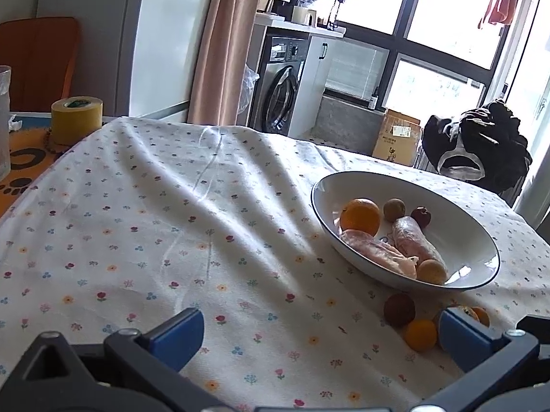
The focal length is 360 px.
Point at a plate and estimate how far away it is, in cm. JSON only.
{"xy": [464, 244], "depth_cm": 38.8}
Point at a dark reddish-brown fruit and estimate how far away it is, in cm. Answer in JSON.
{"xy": [400, 307], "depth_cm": 27.1}
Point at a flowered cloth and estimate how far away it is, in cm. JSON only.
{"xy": [151, 220], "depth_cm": 30.6}
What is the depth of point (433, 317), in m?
0.296
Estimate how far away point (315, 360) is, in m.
0.230
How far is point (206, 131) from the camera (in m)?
0.528
